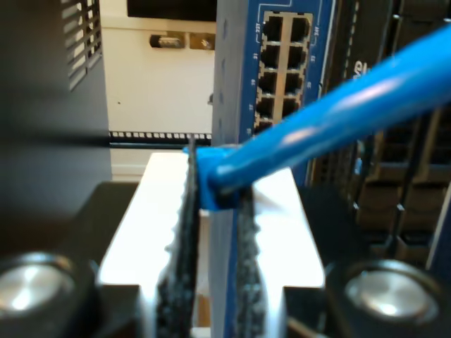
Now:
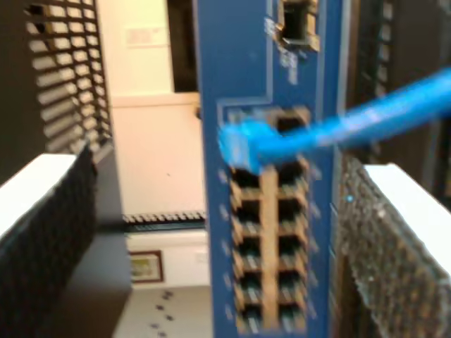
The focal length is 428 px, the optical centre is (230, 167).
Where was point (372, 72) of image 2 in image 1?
[353, 5]
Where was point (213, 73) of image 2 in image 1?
out of view
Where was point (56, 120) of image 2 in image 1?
[66, 25]
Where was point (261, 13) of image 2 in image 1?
out of view
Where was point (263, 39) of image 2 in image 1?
out of view
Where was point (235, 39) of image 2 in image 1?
out of view
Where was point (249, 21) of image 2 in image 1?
out of view
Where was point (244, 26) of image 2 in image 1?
out of view
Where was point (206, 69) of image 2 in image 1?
out of view
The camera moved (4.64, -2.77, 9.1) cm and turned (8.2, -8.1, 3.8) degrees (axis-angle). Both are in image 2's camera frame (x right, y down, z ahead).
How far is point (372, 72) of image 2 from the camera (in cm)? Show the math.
In image 1: (353, 5)
Lens distortion: small
With the camera's turn undone = (353, 5) rotated by (-8.2, 8.1, -3.8) degrees = (405, 56)
Parallax in x = 405 - 372 = 33 px
Pixels from centre = 405 - 230 = 175 px
Depth = (focal length * move right - pixels from centre * move ahead) / parallax = (428 * 4.64 - 175 * 9.1) / 33 = (1985.92 - 1592.5) / 33 = 393.42 / 33 = 11.9 cm
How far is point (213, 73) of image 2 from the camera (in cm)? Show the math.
In image 1: out of view, so can't triangulate
Depth ~ 13.5 cm
